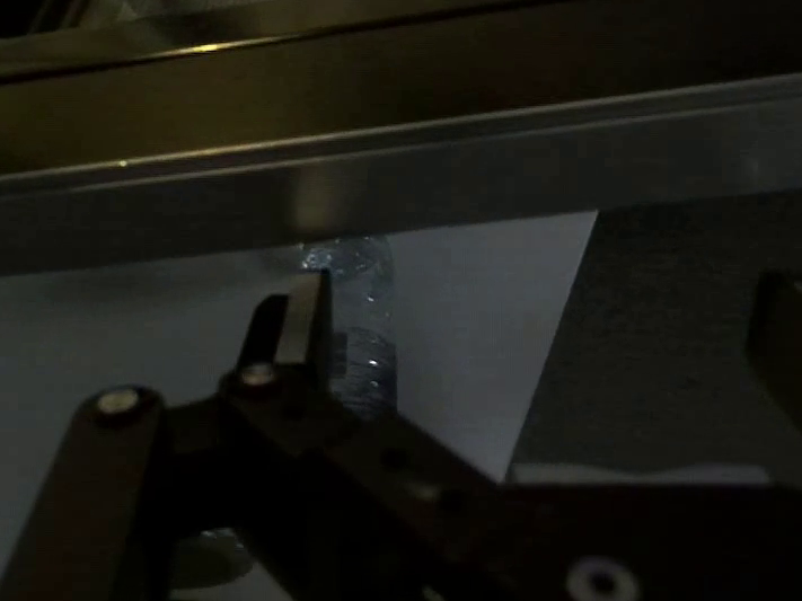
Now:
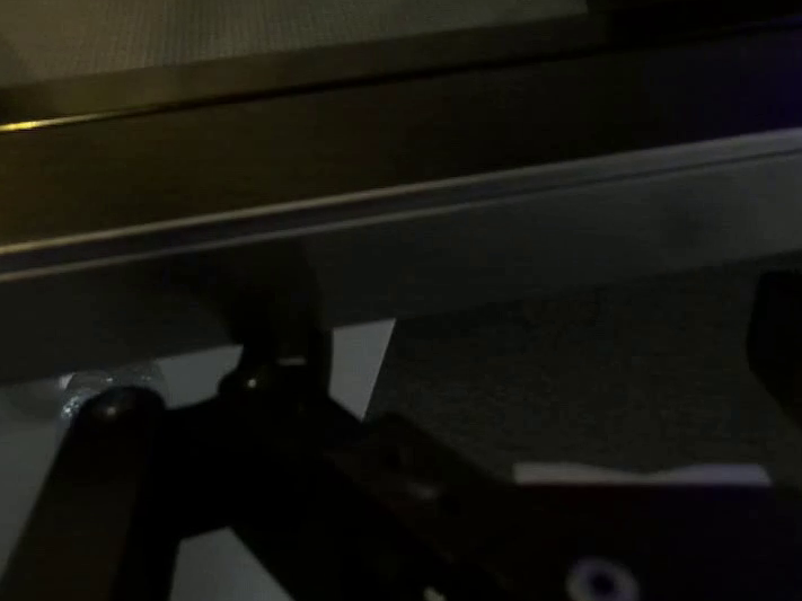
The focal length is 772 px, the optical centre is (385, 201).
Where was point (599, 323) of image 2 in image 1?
out of view
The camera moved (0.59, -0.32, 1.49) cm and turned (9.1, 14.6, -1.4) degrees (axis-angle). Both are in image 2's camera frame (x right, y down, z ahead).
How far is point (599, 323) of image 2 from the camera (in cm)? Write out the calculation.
Match in image 1: out of view, so can't triangulate
Depth ≈ 207.0 cm
